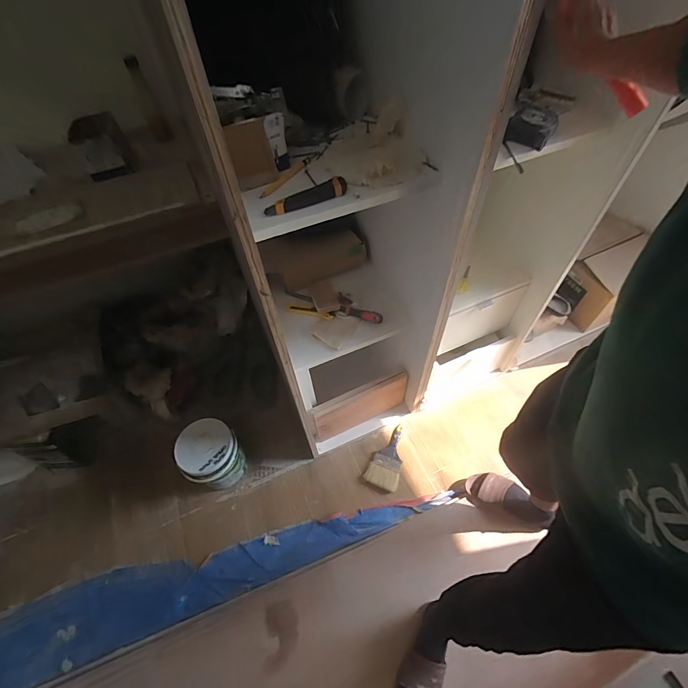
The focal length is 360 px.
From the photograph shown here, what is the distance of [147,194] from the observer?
0.894 meters

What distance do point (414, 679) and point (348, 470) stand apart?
550 millimetres

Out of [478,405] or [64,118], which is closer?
[64,118]

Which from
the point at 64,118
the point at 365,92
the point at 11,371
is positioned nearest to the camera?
the point at 365,92

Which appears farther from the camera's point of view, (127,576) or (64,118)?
(127,576)

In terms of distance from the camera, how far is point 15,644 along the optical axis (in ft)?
3.231

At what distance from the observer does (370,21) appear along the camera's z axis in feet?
2.246

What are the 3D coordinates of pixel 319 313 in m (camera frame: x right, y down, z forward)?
(-0.067, -0.085, 1.006)

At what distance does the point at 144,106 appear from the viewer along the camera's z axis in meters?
0.944

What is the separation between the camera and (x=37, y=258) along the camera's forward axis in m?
0.748

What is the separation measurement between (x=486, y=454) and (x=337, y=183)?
103.8 centimetres

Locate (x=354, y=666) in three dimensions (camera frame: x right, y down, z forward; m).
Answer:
(0.026, 0.804, 0.900)

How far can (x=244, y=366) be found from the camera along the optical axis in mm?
1490

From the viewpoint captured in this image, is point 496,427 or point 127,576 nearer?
point 127,576

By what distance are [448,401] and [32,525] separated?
1469 mm

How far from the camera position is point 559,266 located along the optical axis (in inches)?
37.58

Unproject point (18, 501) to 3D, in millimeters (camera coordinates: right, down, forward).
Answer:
(-1055, 510, 1172)

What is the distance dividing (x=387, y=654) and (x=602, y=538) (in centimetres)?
76.9

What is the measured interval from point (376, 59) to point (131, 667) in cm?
153.3

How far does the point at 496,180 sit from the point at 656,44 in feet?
1.005

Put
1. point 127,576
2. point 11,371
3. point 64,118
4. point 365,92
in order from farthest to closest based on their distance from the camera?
point 11,371
point 127,576
point 64,118
point 365,92

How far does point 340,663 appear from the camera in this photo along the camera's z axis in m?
0.905

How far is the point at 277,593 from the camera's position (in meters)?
1.018
